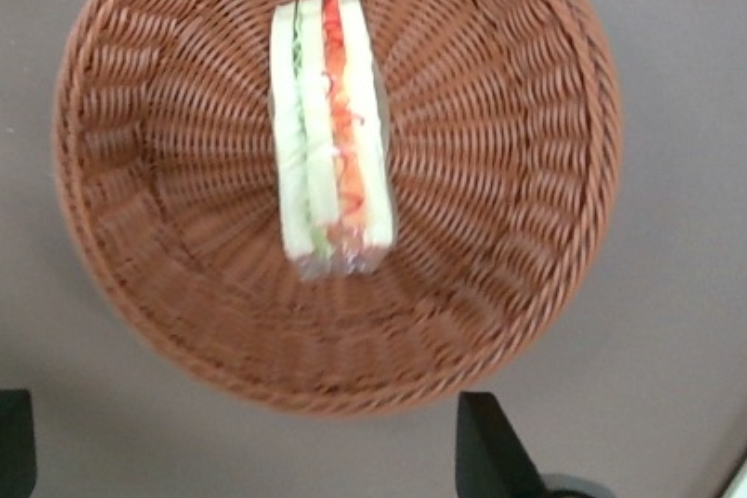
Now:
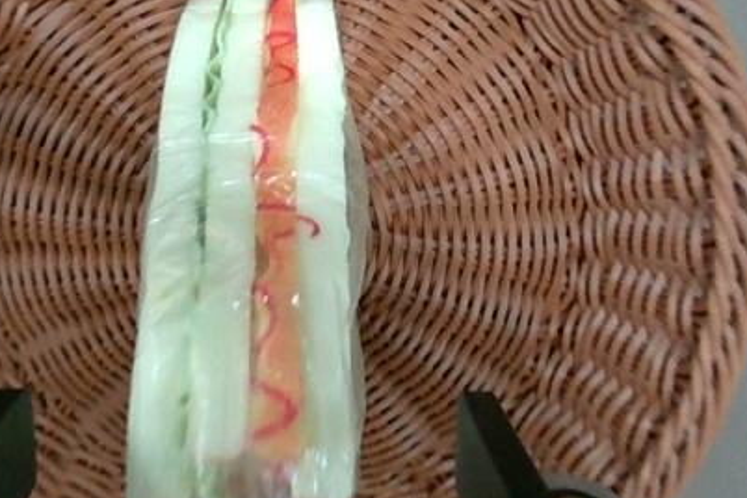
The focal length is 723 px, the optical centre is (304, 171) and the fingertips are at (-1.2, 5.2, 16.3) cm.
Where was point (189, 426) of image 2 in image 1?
[311, 215]
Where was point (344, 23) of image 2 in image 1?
[367, 11]
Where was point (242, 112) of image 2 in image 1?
[316, 66]
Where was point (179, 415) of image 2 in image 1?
[306, 210]
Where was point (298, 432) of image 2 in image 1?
[364, 212]
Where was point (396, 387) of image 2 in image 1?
[420, 233]
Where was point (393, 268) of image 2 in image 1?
[410, 157]
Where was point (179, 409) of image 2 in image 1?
[305, 207]
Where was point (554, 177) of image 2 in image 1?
[504, 93]
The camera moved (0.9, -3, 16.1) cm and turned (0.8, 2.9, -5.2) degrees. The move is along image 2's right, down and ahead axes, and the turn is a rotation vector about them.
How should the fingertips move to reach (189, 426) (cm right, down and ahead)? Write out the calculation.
Match in image 1: (311, 215)
Lens distortion: small
Corrected for the turn = (311, 215) rotated by (-0.8, -2.9, 5.2) degrees = (270, 224)
Parallax in y = 224 - 426 = -202 px
Pixels from centre = 224 - 171 = 53 px
Depth = (focal length * move down - pixels from centre * move ahead) / parallax = (723 * (-3) - 53 * 16.1) / (-202) = (-2169 - 853.3) / (-202) = -3022.3 / (-202) = 15.0 cm
Right of the camera = (x - centre x) * depth / focal length = (189 - 304) * 15.0 / 723 = -2.4 cm
Down from the camera = (y - centre y) * depth / focal length = (426 - 171) * 15.0 / 723 = 5.3 cm
Offset = (right, down, depth) - fingertips = (-2.4, 5.3, 15.0) - (-1.2, 5.2, 16.3) = (-1.2, 0.1, -1.3) cm
Would the fingertips close on that exact spot? yes
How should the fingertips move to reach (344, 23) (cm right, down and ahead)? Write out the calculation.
Match in image 1: (367, 11)
Lens distortion: small
Corrected for the turn = (367, 11) rotated by (-0.8, -2.9, 5.2) degrees = (344, 27)
Parallax in y = 27 - 23 = 4 px, too small to triangulate
Depth by eye: about 24.5 cm
Right of the camera = (x - centre x) * depth / focal length = (344 - 304) * 24.5 / 723 = 1.4 cm
Down from the camera = (y - centre y) * depth / focal length = (23 - 171) * 24.5 / 723 = -5.0 cm
Offset = (right, down, depth) - fingertips = (1.4, -5.0, 24.5) - (-1.2, 5.2, 16.3) = (2.6, -10.2, 8.2) cm
Would the fingertips close on that exact spot? no
